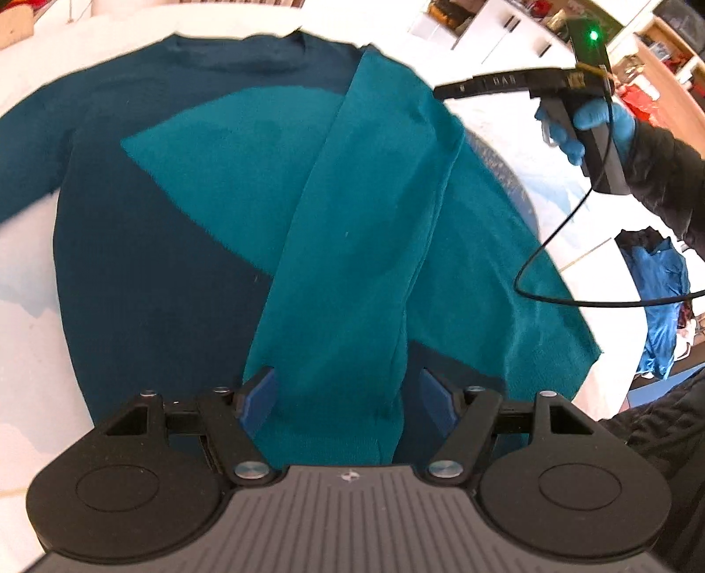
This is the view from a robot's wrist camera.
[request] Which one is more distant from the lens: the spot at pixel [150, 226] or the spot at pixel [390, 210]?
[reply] The spot at pixel [390, 210]
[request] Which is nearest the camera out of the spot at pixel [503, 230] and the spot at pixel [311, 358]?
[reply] The spot at pixel [311, 358]
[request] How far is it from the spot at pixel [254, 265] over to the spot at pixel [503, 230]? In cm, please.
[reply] 24.1cm
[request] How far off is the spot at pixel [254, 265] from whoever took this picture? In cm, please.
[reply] 19.1cm
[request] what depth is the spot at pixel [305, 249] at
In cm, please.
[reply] 20.6cm
